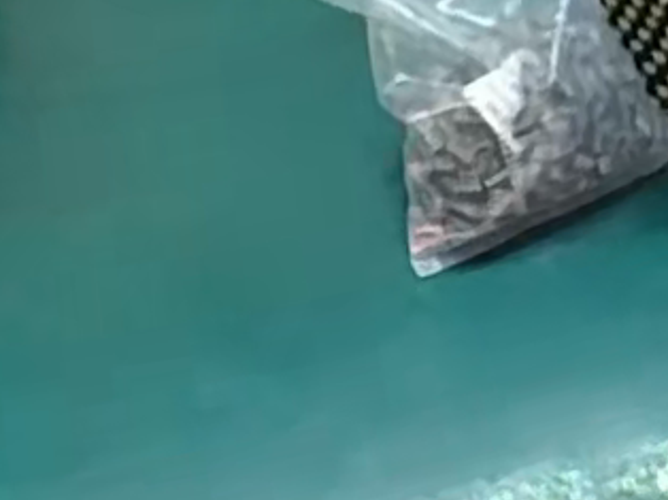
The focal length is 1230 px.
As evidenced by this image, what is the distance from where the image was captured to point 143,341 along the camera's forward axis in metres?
0.439

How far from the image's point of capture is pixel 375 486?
40.2 cm

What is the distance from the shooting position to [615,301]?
451 millimetres

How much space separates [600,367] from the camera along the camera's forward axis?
434mm

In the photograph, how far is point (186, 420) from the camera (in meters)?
0.415

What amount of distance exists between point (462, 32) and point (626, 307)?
0.390 ft

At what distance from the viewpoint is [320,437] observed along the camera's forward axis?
412mm

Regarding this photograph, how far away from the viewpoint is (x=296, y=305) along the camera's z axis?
1.463ft

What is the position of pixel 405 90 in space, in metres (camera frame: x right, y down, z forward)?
(0.026, -0.059, 0.456)

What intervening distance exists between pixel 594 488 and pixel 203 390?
137 millimetres

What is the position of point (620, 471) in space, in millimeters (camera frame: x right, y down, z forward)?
(96, 74, 407)

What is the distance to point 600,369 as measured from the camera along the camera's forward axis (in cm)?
43.4

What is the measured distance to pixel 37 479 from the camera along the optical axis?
40.0 cm

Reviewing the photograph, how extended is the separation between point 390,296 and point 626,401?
9.2 cm

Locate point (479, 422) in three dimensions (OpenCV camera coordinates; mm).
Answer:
(50, 59, 418)
